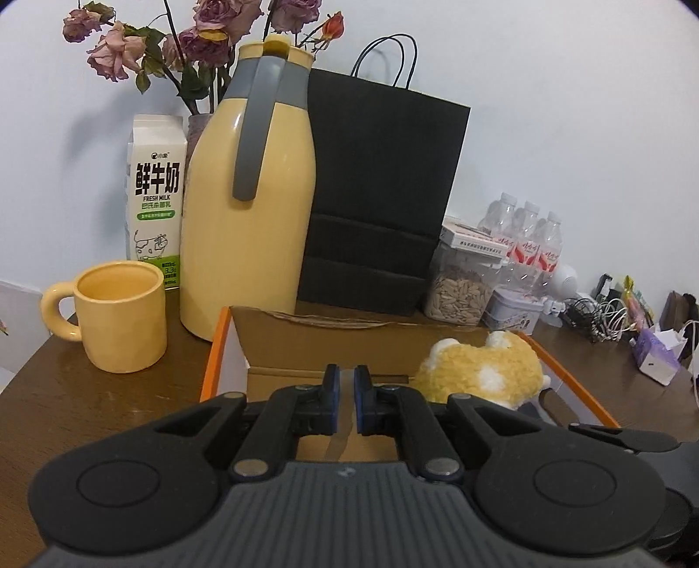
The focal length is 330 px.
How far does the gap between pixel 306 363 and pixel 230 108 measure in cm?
25.4

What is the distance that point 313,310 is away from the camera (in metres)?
0.452

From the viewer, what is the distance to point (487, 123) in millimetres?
495

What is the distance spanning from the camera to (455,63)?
0.443 meters

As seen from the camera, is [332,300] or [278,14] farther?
[332,300]

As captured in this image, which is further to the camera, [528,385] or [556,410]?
[556,410]

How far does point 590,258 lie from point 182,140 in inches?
33.75

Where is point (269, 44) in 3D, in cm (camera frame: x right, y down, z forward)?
(-6.7, -21.2, 21.5)

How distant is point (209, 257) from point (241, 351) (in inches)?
3.69

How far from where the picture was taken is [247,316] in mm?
270

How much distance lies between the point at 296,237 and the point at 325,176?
137 mm

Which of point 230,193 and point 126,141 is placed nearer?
point 230,193

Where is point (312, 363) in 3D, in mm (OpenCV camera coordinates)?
(-33, 69, 306)

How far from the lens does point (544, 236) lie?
0.563m

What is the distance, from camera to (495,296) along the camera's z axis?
51.2 centimetres

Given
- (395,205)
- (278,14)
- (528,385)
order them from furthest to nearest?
(395,205) → (278,14) → (528,385)

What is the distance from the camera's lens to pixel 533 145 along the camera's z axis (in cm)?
51.5

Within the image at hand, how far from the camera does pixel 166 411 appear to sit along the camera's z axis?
8.85 inches

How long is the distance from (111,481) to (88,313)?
0.242m

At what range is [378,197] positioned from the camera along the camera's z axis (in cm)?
42.9

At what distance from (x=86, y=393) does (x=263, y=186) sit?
245 mm

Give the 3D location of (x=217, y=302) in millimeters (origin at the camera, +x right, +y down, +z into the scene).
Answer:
(-128, 11, 303)

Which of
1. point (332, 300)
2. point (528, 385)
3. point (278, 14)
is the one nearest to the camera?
point (528, 385)
